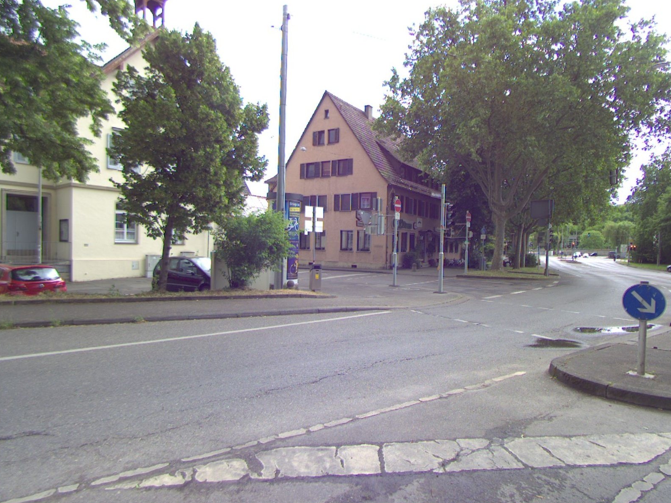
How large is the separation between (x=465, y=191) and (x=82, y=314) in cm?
2987

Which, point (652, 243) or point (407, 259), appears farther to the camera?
point (652, 243)

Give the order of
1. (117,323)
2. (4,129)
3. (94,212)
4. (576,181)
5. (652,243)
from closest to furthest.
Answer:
(117,323) → (4,129) → (94,212) → (576,181) → (652,243)

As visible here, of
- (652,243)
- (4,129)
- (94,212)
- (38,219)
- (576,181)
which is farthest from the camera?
(652,243)

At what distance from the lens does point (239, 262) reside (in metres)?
12.2

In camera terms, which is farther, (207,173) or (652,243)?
(652,243)

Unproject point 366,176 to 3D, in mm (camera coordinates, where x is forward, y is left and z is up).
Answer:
(33170, -2494, 5722)

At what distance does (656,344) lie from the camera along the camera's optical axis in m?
6.85

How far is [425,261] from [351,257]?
8334mm

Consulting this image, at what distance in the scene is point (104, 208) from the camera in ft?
70.9

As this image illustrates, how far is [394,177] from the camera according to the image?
33.7 meters

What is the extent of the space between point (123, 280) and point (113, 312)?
1378cm

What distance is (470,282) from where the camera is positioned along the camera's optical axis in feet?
68.1

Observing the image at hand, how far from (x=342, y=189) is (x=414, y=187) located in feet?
22.0

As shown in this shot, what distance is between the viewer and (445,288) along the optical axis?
17078mm

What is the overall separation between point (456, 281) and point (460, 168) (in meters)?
15.0

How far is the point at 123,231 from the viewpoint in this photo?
22.6 m

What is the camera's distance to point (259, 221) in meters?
12.0

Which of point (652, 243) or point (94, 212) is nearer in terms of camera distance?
point (94, 212)

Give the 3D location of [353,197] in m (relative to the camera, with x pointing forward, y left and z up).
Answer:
(33.80, -1.45, 4.22)

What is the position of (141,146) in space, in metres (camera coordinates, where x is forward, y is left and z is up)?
(9.98, 4.60, 2.42)

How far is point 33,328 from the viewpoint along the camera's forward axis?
708 cm

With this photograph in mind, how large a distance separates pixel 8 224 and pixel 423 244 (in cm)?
3043
